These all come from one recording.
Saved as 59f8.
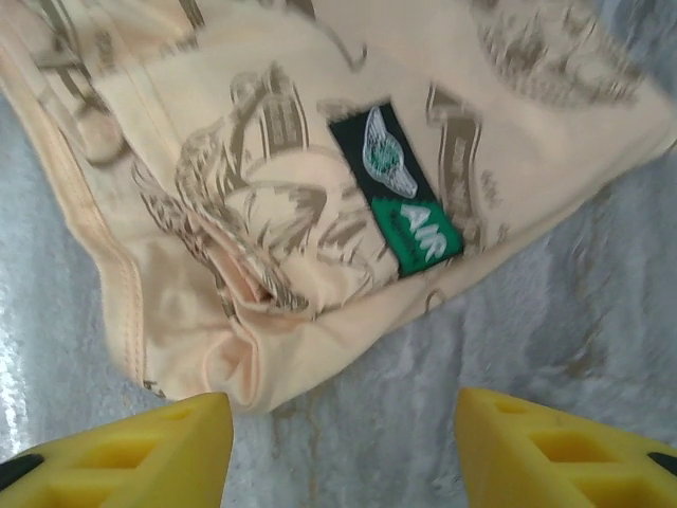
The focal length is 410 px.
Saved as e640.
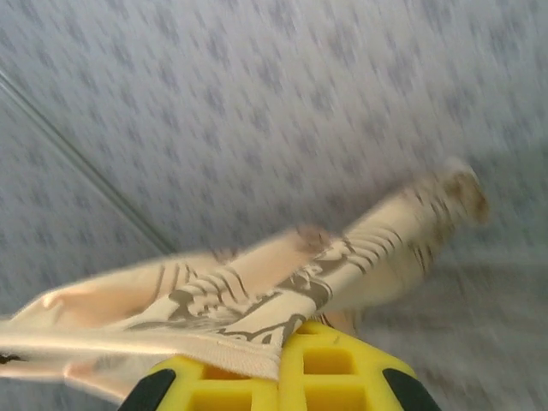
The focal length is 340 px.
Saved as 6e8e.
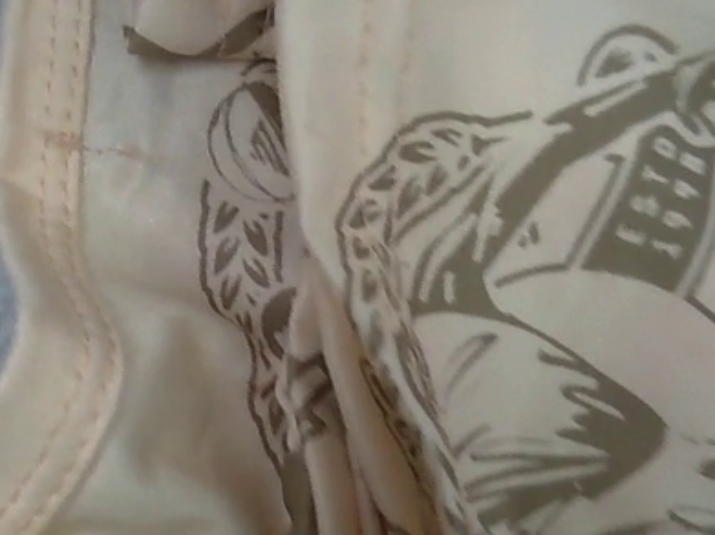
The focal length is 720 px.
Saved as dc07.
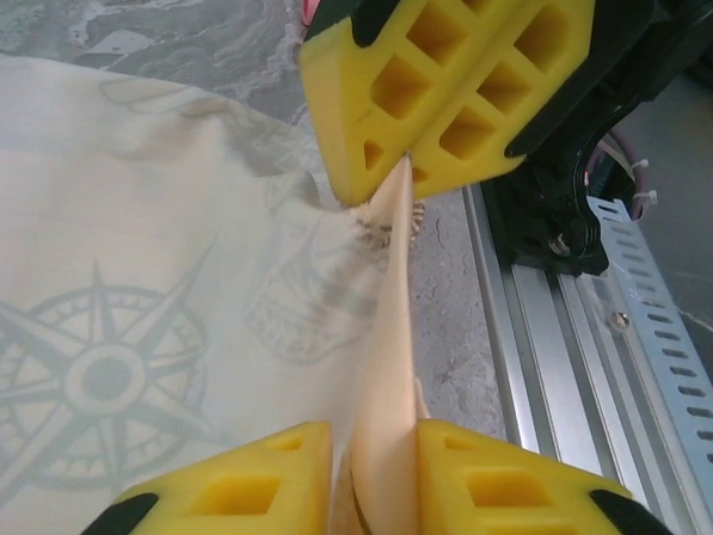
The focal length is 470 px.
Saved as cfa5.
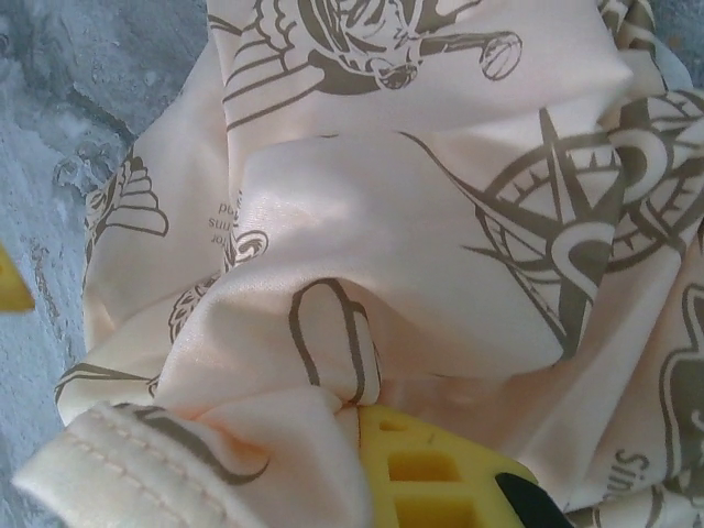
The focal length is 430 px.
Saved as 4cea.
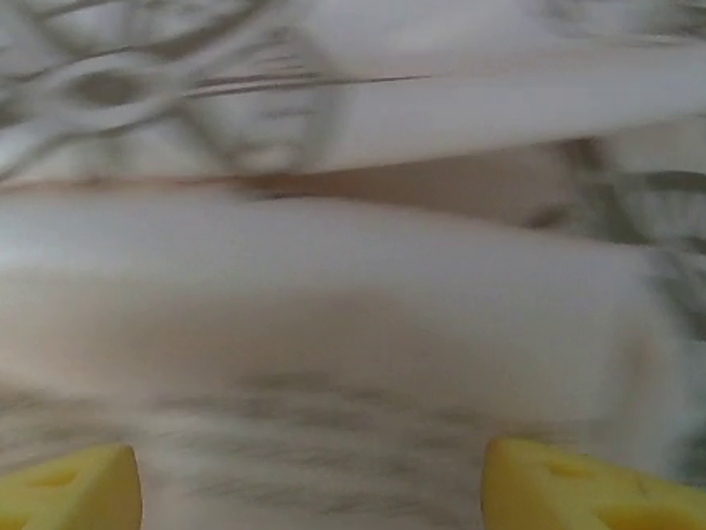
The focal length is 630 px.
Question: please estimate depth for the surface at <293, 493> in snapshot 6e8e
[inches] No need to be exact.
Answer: approximately 3 in

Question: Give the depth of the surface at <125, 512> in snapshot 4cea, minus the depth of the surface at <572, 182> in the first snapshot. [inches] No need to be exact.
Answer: -5 in

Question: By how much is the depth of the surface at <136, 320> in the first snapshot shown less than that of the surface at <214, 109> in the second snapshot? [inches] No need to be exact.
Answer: 17 in

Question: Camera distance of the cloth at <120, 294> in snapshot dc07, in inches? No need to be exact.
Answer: approximately 7 in

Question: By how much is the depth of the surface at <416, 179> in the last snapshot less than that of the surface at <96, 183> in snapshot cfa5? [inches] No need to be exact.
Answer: 7 in

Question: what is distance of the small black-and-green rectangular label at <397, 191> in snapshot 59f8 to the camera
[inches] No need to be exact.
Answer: approximately 7 in

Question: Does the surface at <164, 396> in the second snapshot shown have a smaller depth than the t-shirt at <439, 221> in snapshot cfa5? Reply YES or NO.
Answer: YES

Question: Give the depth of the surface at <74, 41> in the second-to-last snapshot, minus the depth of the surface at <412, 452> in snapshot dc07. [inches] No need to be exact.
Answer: 10 in

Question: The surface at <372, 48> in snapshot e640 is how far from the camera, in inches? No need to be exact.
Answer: approximately 17 in

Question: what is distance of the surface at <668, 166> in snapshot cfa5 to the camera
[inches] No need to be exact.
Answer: approximately 5 in

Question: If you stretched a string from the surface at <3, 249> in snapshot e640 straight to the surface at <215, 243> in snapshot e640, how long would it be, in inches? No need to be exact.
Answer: approximately 17 in

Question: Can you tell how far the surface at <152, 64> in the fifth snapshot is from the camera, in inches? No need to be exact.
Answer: approximately 11 in

